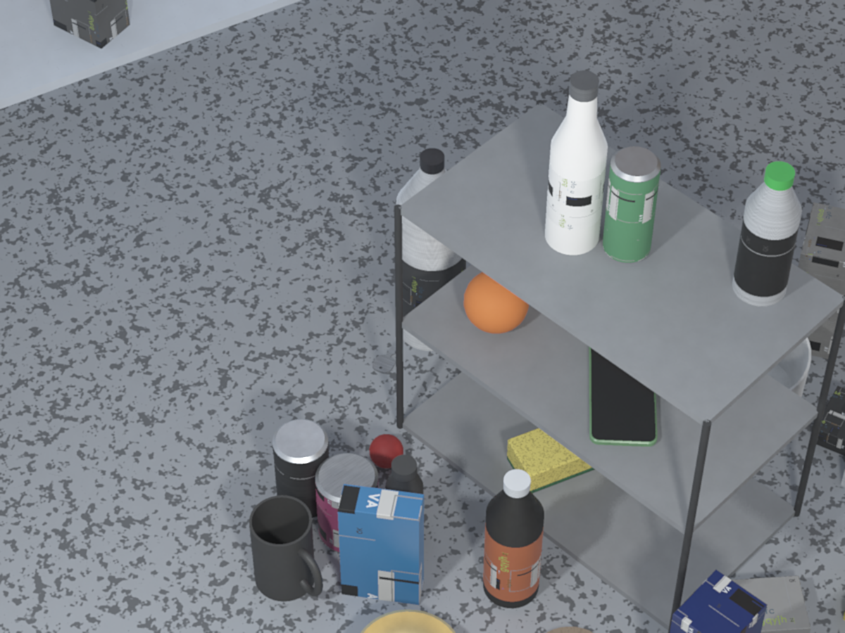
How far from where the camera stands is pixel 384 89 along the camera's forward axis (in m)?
3.061

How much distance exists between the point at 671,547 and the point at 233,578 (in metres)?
0.525

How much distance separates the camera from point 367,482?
2.456 metres

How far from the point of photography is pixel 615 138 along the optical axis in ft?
9.823

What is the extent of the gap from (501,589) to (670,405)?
0.959 ft

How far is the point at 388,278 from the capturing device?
110.89 inches

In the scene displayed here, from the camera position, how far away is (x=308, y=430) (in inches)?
98.05

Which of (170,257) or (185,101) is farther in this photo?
(185,101)

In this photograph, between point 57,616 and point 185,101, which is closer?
point 57,616

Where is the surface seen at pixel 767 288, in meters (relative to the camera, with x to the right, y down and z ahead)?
(0.367, -0.030, 2.234)

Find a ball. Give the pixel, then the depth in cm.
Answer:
(385, 450), 257.6 cm

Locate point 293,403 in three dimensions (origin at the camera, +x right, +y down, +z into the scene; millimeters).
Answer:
(-165, 111, 2674)

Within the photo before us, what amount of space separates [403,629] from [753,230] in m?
0.630

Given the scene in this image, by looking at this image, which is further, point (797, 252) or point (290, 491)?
point (797, 252)

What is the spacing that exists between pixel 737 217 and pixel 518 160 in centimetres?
58.9

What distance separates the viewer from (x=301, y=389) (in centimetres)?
269.0

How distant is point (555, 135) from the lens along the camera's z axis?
2.211 meters

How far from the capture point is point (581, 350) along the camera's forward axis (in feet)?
8.096
